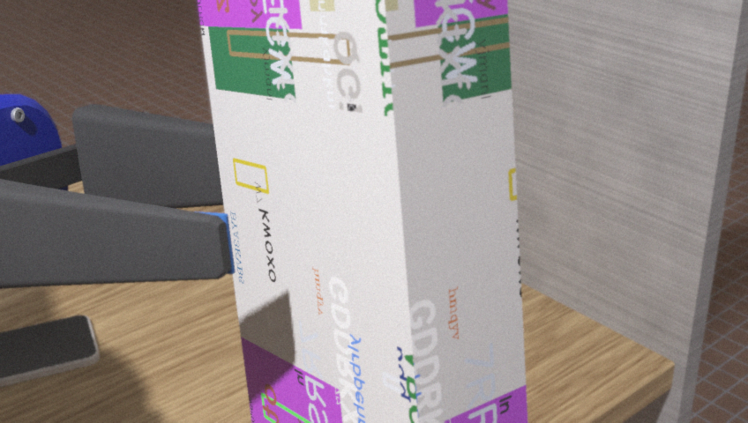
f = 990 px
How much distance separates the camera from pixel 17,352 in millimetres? 815
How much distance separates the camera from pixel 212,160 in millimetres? 328
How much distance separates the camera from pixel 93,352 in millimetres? 812
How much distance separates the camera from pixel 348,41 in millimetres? 219
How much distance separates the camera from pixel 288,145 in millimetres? 251
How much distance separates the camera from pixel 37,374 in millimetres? 794
